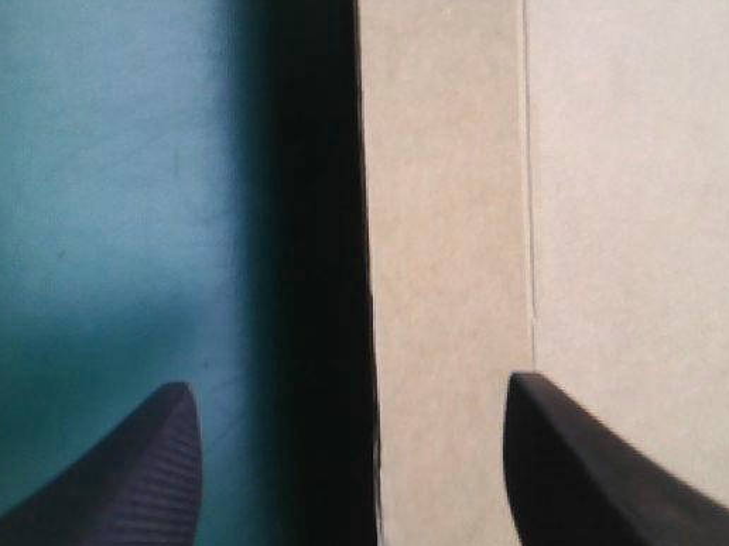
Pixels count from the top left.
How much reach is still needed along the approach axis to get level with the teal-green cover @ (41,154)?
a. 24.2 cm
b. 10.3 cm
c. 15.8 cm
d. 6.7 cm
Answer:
d.
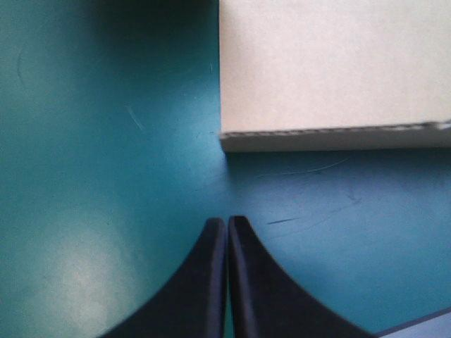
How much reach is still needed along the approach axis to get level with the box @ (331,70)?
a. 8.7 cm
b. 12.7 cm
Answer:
a.
